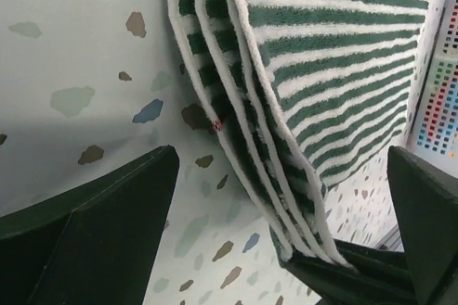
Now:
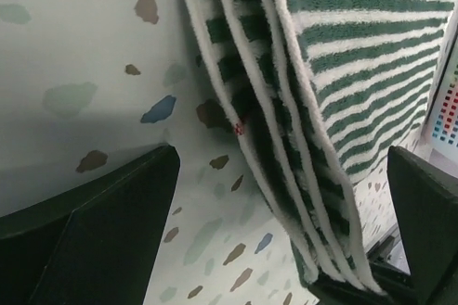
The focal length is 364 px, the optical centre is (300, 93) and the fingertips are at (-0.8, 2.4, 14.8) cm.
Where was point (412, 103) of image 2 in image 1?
[390, 110]
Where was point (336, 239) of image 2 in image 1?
[304, 218]
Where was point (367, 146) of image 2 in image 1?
[345, 150]
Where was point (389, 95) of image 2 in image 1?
[365, 102]
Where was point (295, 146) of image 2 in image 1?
[263, 139]
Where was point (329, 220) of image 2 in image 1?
[295, 201]
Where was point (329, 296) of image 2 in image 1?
[302, 272]
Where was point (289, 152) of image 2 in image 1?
[258, 145]
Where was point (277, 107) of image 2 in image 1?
[246, 107]
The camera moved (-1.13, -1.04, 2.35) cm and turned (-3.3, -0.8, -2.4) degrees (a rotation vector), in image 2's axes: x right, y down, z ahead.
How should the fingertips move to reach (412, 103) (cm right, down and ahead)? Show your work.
In image 1: (390, 110)
Lens distortion: small
Without the rotation = (390, 110) rotated by (3.3, 0.8, 2.4) degrees = (395, 93)
Disparity in x = 395 - 412 = -17 px
Pixels from centre = 395 - 300 = 95 px
Depth = (focal length * move right - pixels from centre * move ahead) / disparity = (364 * (-1.13) - 95 * 2.35) / (-17) = (-411.32 - 223.25) / (-17) = -634.57 / (-17) = 37.3 cm
Right of the camera = (x - centre x) * depth / focal length = (412 - 300) * 37.3 / 364 = 11.5 cm
Down from the camera = (y - centre y) * depth / focal length = (103 - 93) * 37.3 / 364 = 1.0 cm
Offset = (right, down, depth) - fingertips = (11.5, 1.0, 37.3) - (-0.8, 2.4, 14.8) = (12.3, -1.4, 22.5) cm
Would closing now pinch that exact spot? no
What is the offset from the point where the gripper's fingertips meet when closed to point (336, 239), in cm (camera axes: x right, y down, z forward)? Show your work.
In image 1: (304, 218)
Lens distortion: small
Without the rotation = (304, 218) rotated by (3.3, 0.8, 2.4) degrees = (304, 195)
Disparity in y = 195 - 239 = -44 px
Pixels from centre = 195 - 93 = 102 px
Depth = (focal length * move down - pixels from centre * move ahead) / disparity = (364 * (-1.04) - 102 * 2.35) / (-44) = (-378.56 - 239.7) / (-44) = -618.26 / (-44) = 14.1 cm
Right of the camera = (x - centre x) * depth / focal length = (336 - 300) * 14.1 / 364 = 1.4 cm
Down from the camera = (y - centre y) * depth / focal length = (239 - 93) * 14.1 / 364 = 5.7 cm
Offset = (right, down, depth) - fingertips = (1.4, 5.7, 14.1) - (-0.8, 2.4, 14.8) = (2.2, 3.3, -0.7) cm
Would closing now pinch that exact spot? maybe
